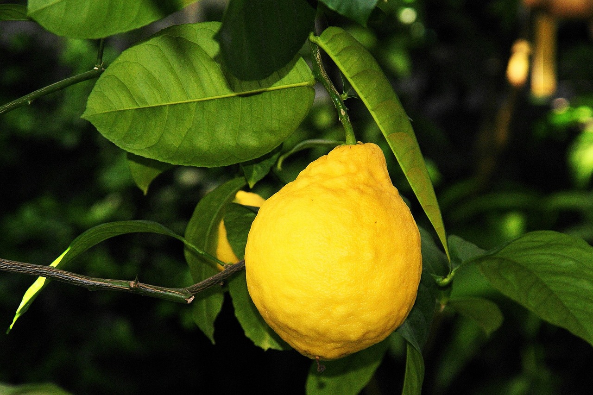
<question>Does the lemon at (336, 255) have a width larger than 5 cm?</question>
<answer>Yes.</answer>
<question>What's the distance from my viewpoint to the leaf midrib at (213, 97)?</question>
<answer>45.4 cm.</answer>
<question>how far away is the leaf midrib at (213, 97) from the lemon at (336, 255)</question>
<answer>11.2 cm.</answer>
